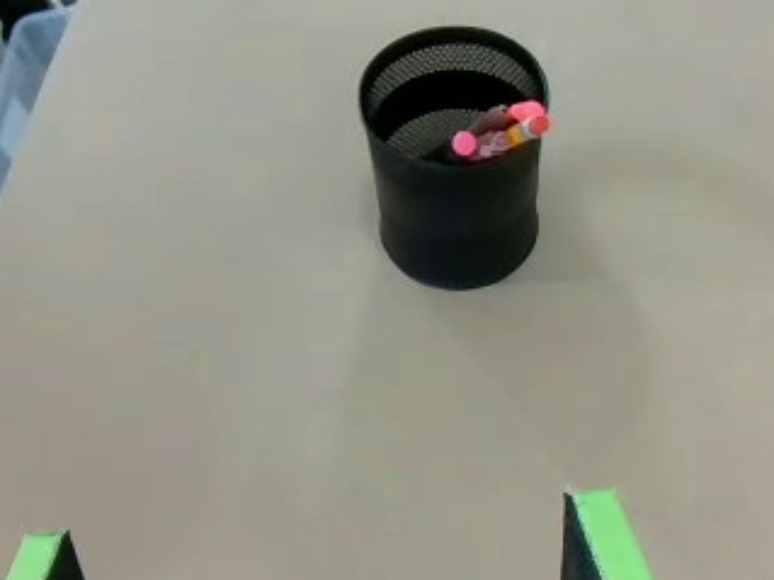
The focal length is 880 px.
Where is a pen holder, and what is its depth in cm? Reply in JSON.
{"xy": [459, 222], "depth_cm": 38.7}
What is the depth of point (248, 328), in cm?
44.3
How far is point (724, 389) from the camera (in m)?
0.38
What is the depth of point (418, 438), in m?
0.40
